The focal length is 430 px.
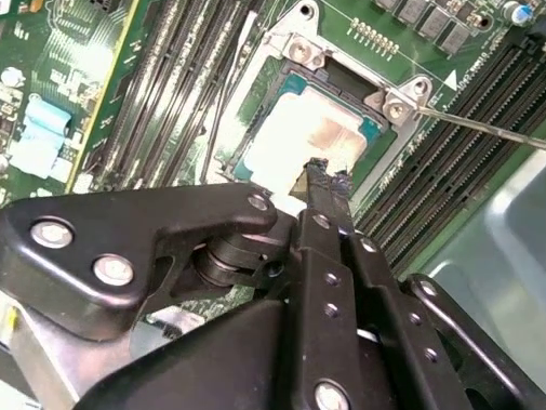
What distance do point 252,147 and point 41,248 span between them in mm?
126

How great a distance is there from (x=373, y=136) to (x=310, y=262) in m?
0.105

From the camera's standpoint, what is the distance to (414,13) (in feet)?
0.522

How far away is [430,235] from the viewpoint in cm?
21.2

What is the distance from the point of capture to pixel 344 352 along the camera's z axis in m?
0.072

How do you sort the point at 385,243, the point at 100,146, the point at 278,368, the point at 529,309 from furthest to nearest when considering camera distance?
the point at 385,243
the point at 100,146
the point at 529,309
the point at 278,368

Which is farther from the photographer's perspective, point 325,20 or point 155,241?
point 325,20

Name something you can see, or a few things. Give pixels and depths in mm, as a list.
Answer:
- cpu [302, 137]: 182 mm

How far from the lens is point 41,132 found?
0.625 ft

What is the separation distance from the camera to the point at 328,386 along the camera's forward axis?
6.3cm

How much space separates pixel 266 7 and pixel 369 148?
7.1cm

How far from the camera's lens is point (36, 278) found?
6.5 cm

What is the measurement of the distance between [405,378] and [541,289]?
4.43 inches

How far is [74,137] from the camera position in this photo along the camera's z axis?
19.6cm

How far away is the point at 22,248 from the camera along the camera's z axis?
0.065 meters

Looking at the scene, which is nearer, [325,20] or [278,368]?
[278,368]

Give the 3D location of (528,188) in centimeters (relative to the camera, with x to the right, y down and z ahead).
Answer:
(11.6, -0.7, 19.2)

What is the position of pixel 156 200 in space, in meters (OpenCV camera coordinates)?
(-0.025, -0.001, 0.093)
